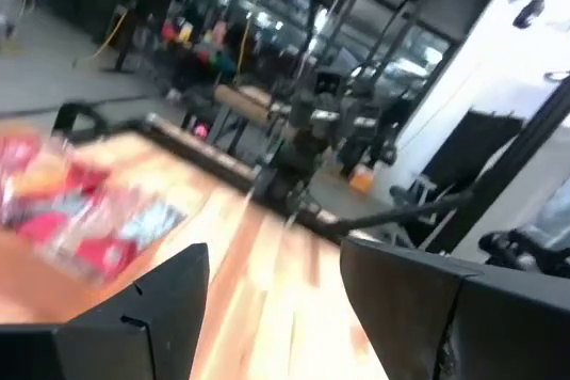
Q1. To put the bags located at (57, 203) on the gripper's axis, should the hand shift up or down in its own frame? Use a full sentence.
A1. To aim directly at the bags located at (57, 203), the end effector must shift, in its own frame, down.

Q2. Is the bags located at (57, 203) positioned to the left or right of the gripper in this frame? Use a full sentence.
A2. To grasp the bags located at (57, 203), the jaws have to slide left.

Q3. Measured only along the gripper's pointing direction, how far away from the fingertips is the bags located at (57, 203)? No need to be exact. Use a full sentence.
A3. The approach depth from the fingertips to the bags located at (57, 203) is about 230 mm.

